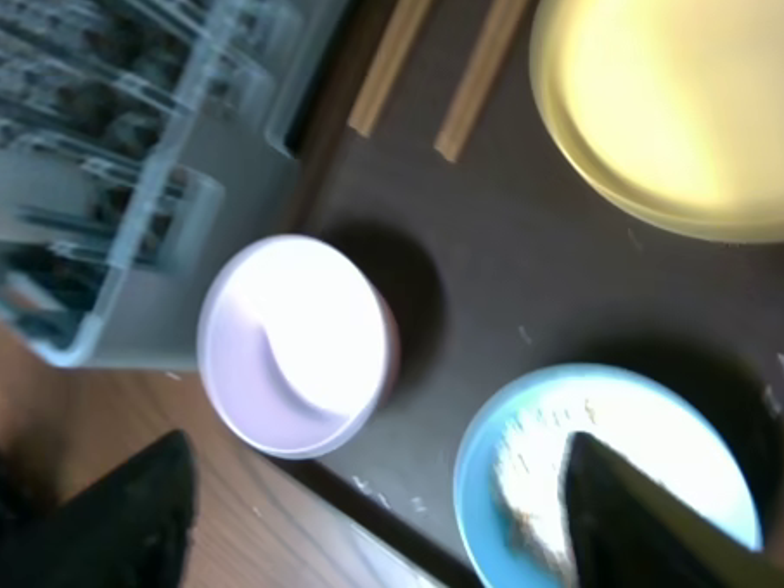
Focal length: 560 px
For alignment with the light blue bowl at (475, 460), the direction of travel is right.
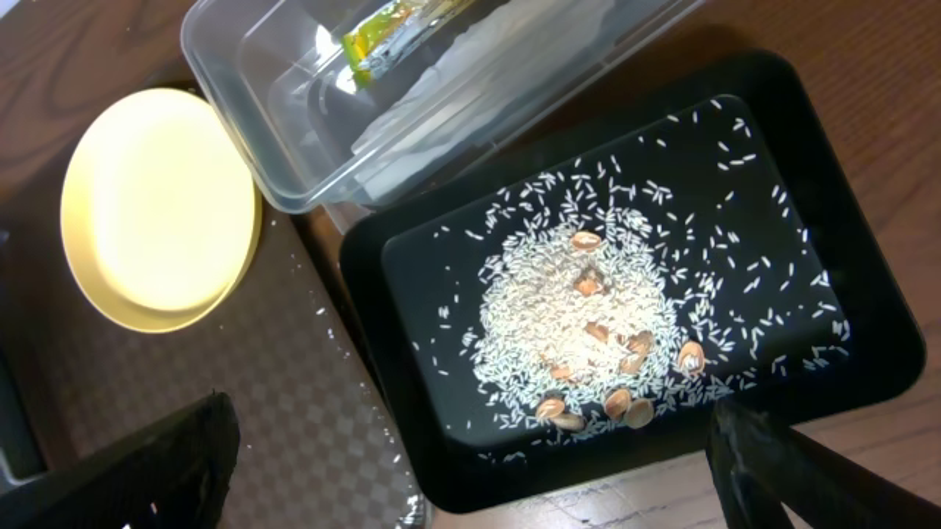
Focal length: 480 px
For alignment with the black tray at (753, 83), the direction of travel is right.
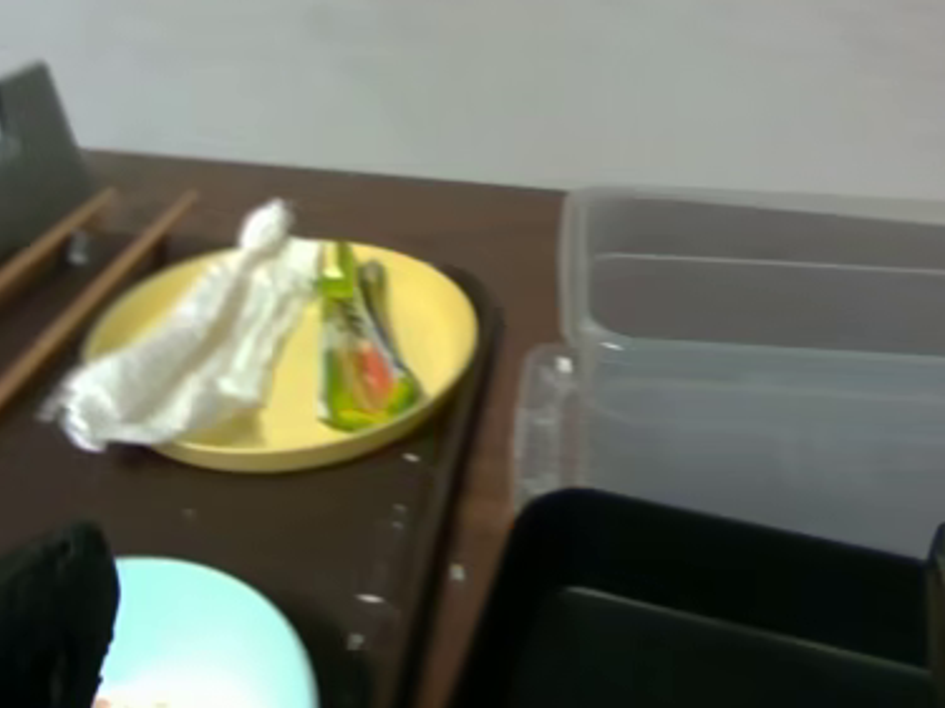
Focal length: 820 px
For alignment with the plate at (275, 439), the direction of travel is left.
